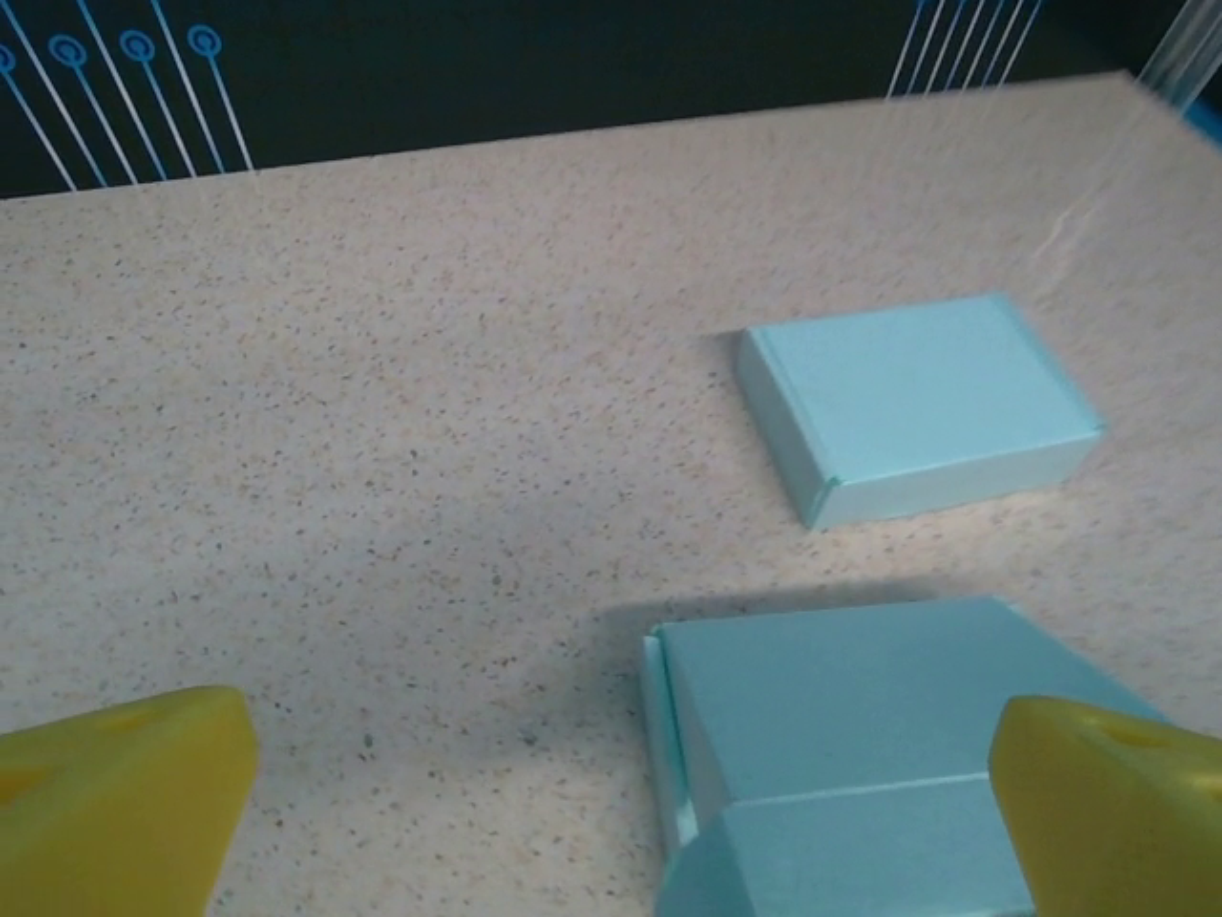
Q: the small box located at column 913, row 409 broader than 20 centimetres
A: No
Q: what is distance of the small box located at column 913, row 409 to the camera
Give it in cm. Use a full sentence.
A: The small box located at column 913, row 409 has a depth from the camera of 36.1 centimetres.
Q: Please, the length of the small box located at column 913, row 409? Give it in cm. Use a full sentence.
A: The real-world length of the small box located at column 913, row 409 comes to approximately 16.0 centimetres.
